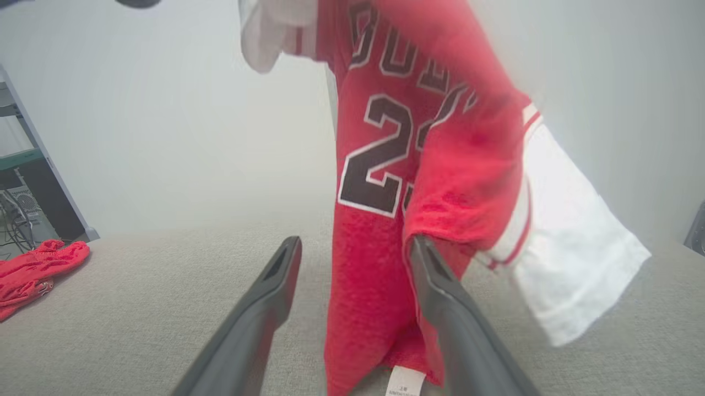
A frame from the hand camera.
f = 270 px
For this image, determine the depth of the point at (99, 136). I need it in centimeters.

Roughly 78.5 cm from the viewpoint.

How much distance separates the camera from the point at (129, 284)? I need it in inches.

Approximately 13.9 in.

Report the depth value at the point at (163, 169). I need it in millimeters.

I'd say 815 mm.

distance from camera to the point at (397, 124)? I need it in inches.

Around 6.8 in.

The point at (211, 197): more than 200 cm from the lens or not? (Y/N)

N.

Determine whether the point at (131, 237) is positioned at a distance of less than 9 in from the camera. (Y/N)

N.

